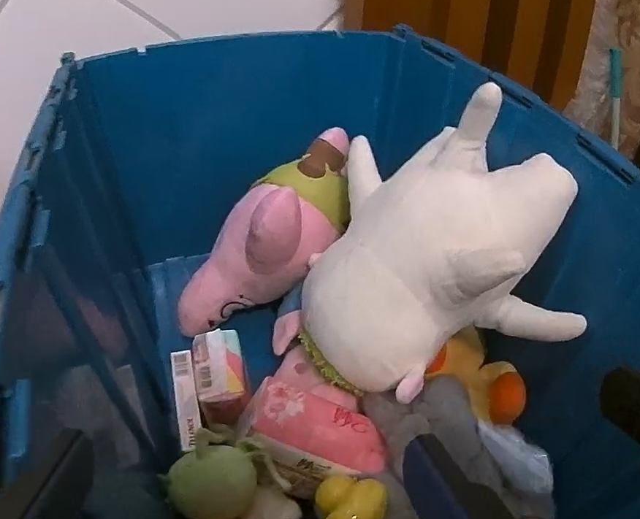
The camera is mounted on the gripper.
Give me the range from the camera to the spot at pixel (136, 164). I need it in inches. Estimated at 18.9 in.
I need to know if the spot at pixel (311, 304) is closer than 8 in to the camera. no
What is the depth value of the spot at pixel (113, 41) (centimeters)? 54.2 cm.
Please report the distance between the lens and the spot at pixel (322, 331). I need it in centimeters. 33.2 cm from the camera.
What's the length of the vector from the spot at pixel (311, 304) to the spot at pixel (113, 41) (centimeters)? It's about 49.0 cm.
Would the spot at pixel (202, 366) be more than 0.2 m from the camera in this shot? yes
